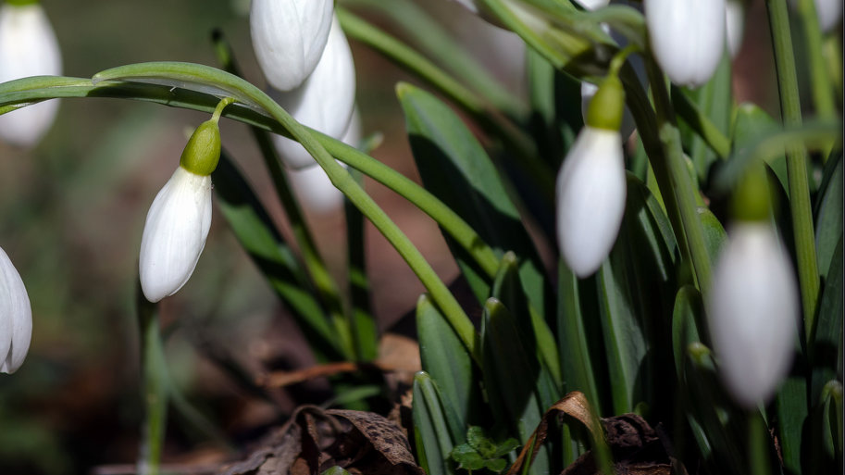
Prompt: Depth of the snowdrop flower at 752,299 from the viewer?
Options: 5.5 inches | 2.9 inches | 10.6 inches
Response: 5.5 inches

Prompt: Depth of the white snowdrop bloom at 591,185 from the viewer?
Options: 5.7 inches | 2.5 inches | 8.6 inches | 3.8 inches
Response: 5.7 inches

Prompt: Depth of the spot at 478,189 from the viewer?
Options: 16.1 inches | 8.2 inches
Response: 8.2 inches

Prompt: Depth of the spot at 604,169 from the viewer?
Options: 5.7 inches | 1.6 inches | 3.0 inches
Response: 5.7 inches

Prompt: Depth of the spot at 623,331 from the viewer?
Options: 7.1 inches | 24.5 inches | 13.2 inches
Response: 7.1 inches

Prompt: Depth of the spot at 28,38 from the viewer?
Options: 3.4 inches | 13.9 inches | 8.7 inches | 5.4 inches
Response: 8.7 inches

